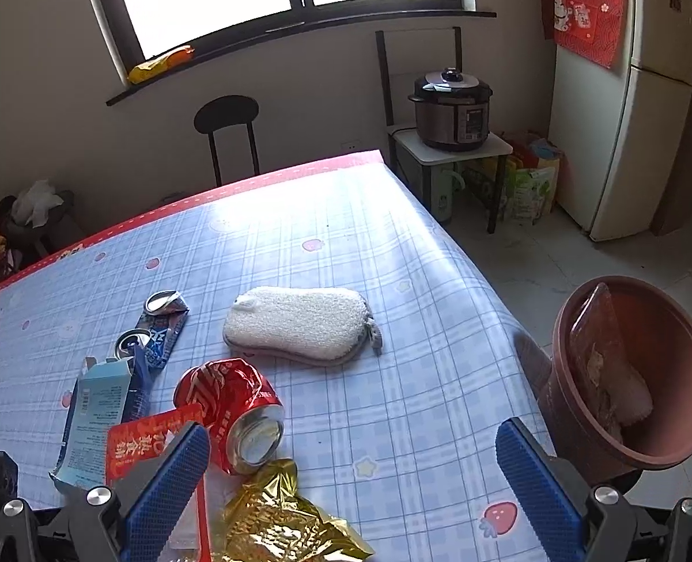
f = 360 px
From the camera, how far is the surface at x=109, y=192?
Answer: 126 cm
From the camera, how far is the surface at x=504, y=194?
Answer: 143 cm
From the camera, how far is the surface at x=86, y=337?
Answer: 43 cm
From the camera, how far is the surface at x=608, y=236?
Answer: 133 cm
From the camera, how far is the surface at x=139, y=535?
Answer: 6 cm
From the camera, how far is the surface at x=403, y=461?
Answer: 26 cm
